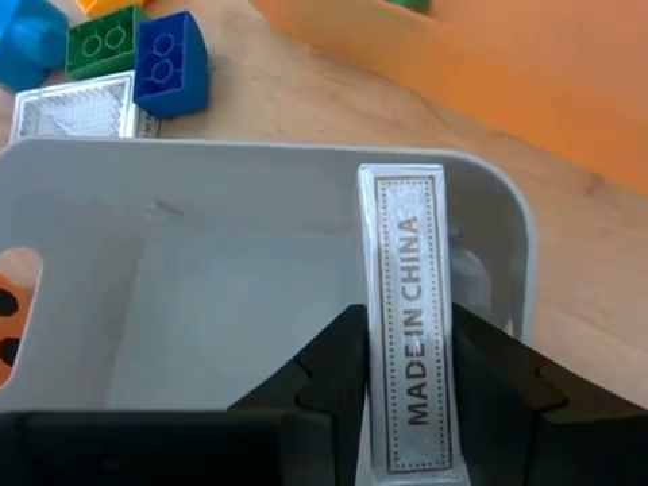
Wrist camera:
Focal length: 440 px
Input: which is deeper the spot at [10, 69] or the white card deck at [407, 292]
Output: The spot at [10, 69] is the farther one.
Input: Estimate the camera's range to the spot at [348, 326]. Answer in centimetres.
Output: I'd say 8.9 cm.
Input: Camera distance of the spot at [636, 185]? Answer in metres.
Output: 0.163 m, roughly.
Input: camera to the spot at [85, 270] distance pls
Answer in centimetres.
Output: It's roughly 20.6 cm from the lens.
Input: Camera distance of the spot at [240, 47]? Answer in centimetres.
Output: It's roughly 24.7 cm from the lens.
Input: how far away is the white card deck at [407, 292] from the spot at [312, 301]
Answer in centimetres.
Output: I get 11.4 cm.
